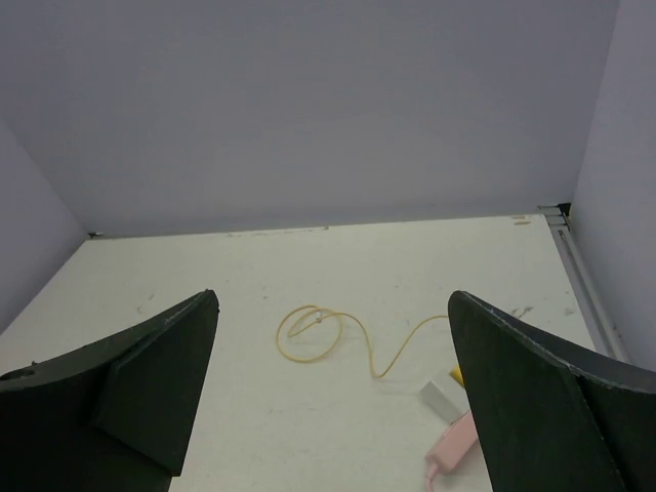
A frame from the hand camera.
How do the spot at (231,423) and the spot at (209,155) compare, which is closer to the camera?
the spot at (231,423)

How do the spot at (460,424) and the spot at (626,161) compare, which is closer to the camera?
the spot at (460,424)

How do the spot at (89,56) and the spot at (219,385) compare, which is closer to the camera?
the spot at (219,385)

Looking at this photo, what's the depth of the spot at (489,161) (millimetres)? Roughly is fine. Don't use digits.
seven hundred seventy-six millimetres

Distance, the spot at (460,424) to the spot at (231,423) (millimetres)? Roughly is fine. Don't use digits.
three hundred twenty-three millimetres

Please determine how far apart the spot at (219,385) and the spot at (489,161) are. [millimetres] Roughly is fine. Don't use digits.
six hundred thirty-two millimetres

